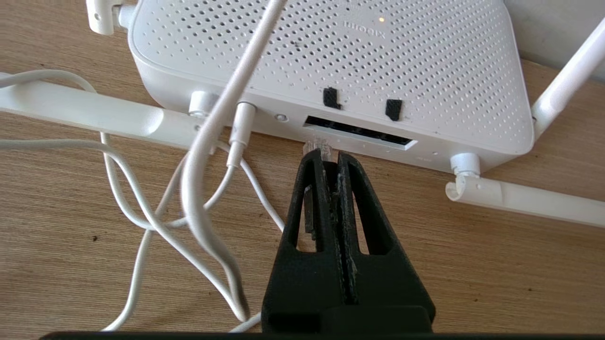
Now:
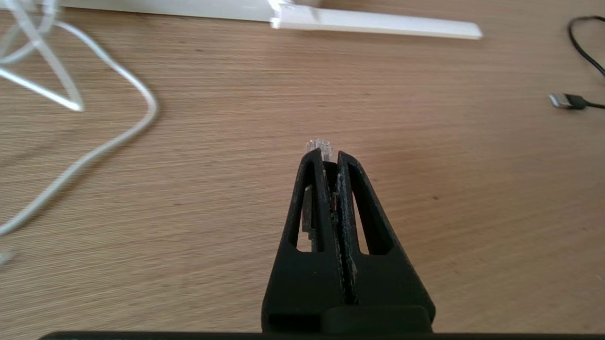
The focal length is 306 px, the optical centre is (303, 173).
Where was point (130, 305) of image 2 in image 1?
out of view
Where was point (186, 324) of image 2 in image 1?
out of view
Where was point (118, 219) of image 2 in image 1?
out of view
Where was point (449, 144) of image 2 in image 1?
out of view
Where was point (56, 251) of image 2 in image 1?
out of view
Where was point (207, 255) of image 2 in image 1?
out of view
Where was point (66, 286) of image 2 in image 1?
out of view
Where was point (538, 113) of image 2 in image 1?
out of view
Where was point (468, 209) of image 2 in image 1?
out of view
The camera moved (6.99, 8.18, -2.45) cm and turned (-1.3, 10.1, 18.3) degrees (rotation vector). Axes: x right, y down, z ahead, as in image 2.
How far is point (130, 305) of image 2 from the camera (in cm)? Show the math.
In image 1: out of view, so can't triangulate
Depth: about 13.0 cm
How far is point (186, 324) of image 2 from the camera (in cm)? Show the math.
In image 1: out of view, so can't triangulate
Depth: about 13.3 cm
